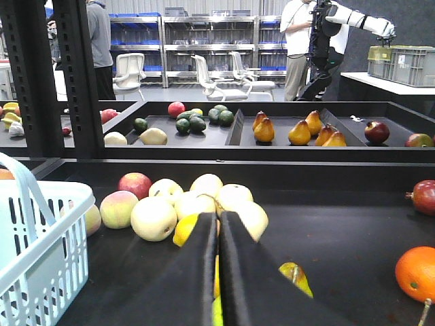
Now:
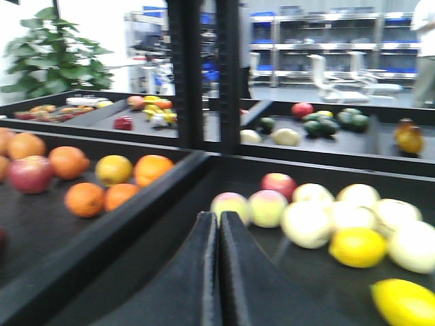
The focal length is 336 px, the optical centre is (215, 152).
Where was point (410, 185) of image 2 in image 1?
[252, 170]
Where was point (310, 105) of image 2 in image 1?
[182, 104]
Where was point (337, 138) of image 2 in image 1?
[205, 134]
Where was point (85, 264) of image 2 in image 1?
out of view
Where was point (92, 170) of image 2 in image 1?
out of view
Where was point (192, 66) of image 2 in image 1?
[39, 68]
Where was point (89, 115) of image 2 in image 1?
out of view
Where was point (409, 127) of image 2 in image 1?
[263, 119]
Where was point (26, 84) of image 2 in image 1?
out of view
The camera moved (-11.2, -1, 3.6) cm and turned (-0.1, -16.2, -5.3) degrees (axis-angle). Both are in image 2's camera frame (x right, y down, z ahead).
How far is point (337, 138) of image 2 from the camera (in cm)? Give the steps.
Match in image 1: (205, 134)
Lens distortion: small
Corrected for the turn = (205, 134) rotated by (0.1, 16.2, 5.3) degrees = (304, 136)
Parallax in x = 304 − 337 = -33 px
Pixels from centre = 304 − 215 = 89 px
Depth = (focal length × move right − pixels from centre × move ahead) ÷ parallax = (336 × (-11.2) − 89 × 3.6) ÷ (-33) = (-3763.2 − 320.4) ÷ (-33) = -4083.6 ÷ (-33) = 123.7 cm
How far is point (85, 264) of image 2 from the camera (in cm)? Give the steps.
Match in image 1: out of view, so can't triangulate
Depth by eye ≈ 48.7 cm
